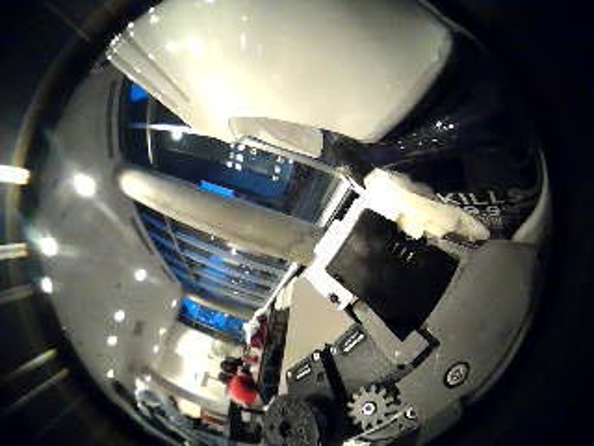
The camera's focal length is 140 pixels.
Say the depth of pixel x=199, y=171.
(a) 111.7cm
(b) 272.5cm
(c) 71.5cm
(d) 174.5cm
(b) 272.5cm
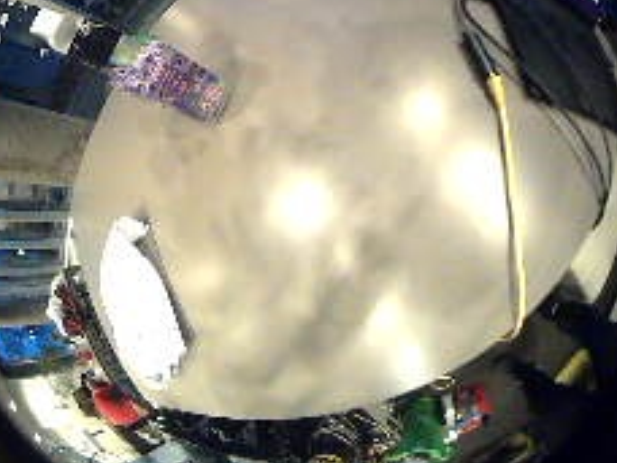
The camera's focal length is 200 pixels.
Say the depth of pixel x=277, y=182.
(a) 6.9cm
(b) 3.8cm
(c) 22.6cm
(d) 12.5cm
(c) 22.6cm
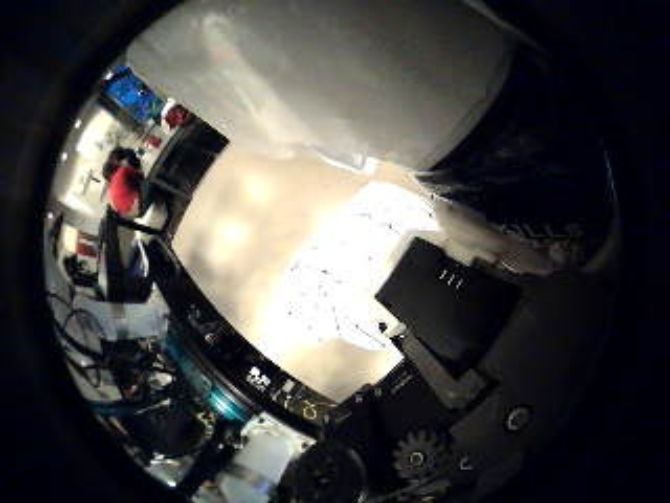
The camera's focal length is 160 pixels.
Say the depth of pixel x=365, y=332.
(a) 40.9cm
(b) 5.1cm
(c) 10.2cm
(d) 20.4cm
(d) 20.4cm
